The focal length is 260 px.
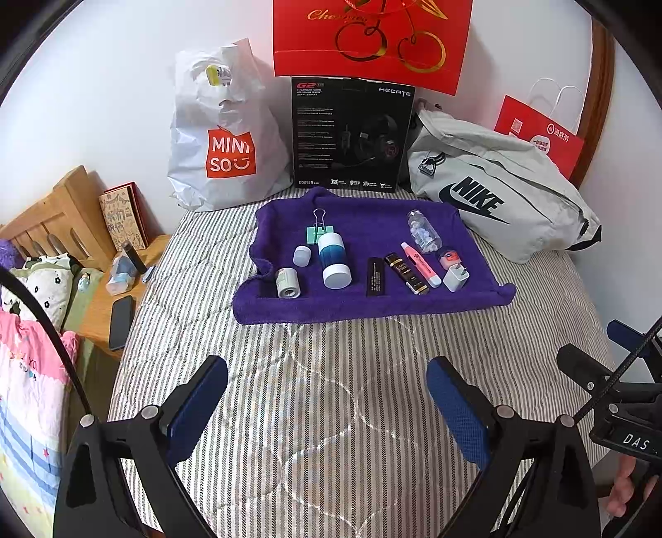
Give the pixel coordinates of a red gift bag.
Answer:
(372, 42)

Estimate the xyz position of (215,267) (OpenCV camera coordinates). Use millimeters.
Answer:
(-174, -31, 369)

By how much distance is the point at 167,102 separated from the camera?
1.227 ft

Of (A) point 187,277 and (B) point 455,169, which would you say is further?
(B) point 455,169

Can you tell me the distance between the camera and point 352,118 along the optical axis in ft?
1.213

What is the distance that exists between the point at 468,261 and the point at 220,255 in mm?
400

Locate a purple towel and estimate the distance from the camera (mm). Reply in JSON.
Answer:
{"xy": [364, 306], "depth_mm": 295}

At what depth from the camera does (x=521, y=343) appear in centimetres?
29.3

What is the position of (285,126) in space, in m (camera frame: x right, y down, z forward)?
(-0.079, -0.304, 0.405)

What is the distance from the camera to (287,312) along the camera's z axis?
294 mm

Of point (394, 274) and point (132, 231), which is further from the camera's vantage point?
point (132, 231)

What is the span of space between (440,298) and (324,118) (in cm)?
34.7

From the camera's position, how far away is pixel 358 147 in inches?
16.44

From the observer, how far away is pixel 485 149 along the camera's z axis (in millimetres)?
350

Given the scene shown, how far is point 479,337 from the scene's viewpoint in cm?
30.0

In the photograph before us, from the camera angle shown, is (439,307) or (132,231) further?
(132,231)

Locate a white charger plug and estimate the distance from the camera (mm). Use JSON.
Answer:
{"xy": [455, 278], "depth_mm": 325}

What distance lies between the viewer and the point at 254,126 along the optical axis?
31.1 cm

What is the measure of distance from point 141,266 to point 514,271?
87.4 centimetres

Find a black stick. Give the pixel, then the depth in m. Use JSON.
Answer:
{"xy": [375, 276], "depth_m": 0.340}

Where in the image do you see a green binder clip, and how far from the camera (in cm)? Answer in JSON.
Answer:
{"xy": [319, 230], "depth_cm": 38.4}

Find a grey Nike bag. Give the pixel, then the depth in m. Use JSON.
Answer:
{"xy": [496, 194], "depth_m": 0.348}

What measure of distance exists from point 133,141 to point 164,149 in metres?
0.107
